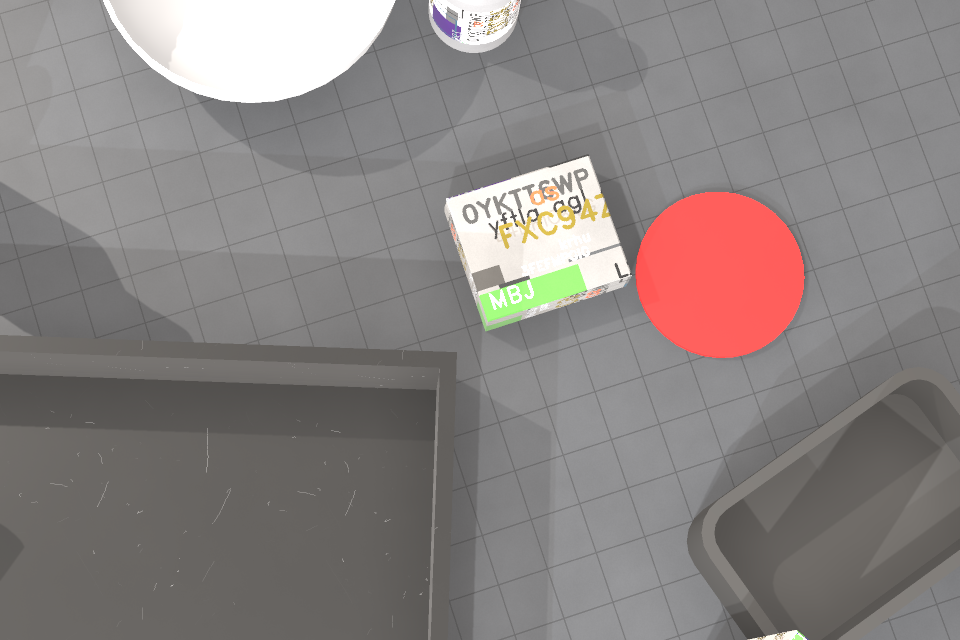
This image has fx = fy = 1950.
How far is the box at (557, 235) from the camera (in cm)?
110.0
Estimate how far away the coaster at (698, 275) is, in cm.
112.6
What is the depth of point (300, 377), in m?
1.07
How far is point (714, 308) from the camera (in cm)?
111.0
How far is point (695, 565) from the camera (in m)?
1.08
